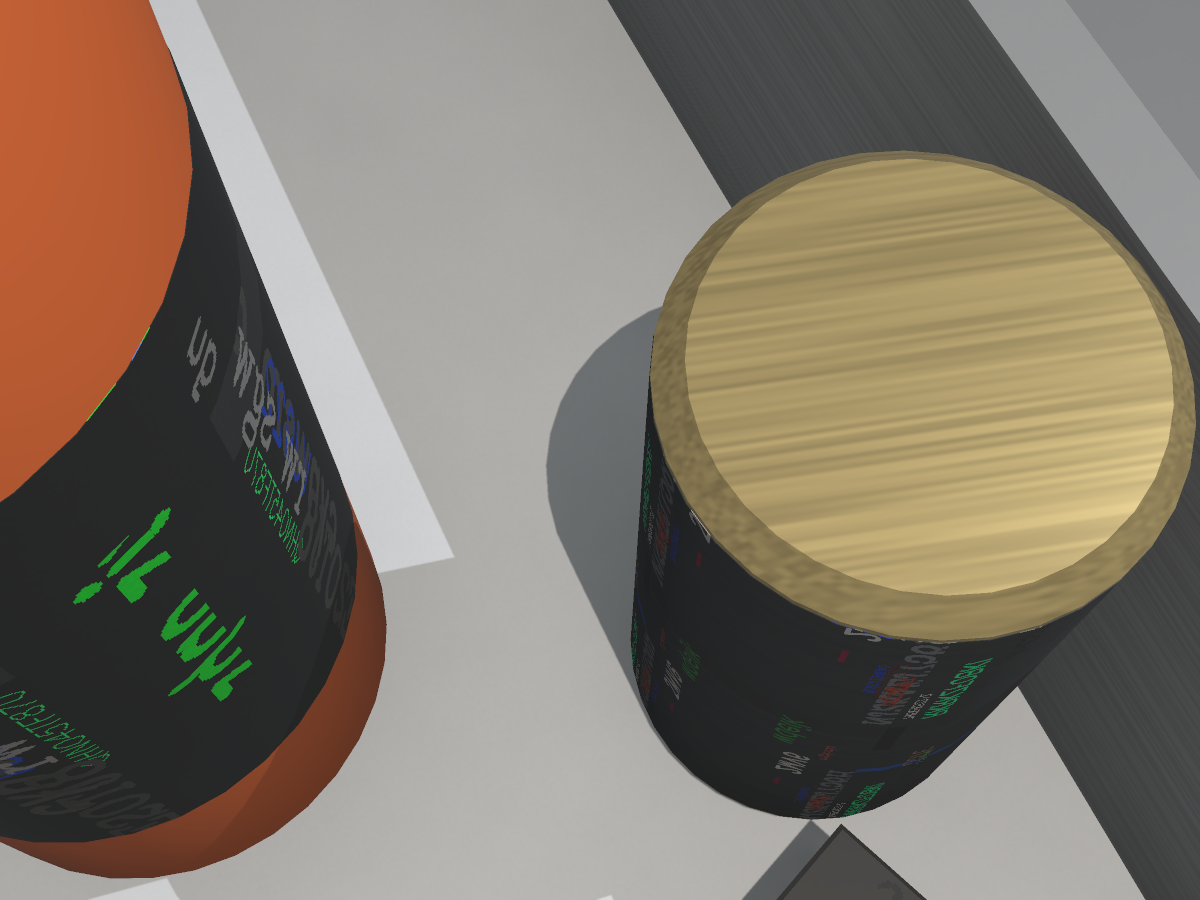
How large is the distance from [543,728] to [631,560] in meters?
0.04

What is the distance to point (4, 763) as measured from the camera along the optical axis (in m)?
0.19

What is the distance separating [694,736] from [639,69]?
6.42 inches

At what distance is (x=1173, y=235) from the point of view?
19.2 centimetres

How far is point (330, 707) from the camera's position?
0.26m

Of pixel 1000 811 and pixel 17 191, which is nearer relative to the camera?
pixel 17 191

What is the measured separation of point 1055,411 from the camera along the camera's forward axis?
18.0cm

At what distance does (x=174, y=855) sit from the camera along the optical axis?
262mm

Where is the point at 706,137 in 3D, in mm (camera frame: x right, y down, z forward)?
(23, -68, 330)

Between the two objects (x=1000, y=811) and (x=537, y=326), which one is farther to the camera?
(x=537, y=326)

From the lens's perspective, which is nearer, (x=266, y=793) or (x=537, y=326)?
(x=266, y=793)

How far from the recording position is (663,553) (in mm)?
206

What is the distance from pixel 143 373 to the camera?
14.8cm

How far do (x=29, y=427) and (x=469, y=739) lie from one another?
0.16 meters

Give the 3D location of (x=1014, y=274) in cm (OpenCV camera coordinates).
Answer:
(5.1, -2.1, 18.7)

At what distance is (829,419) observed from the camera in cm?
17.9

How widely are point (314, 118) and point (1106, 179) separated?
200 mm
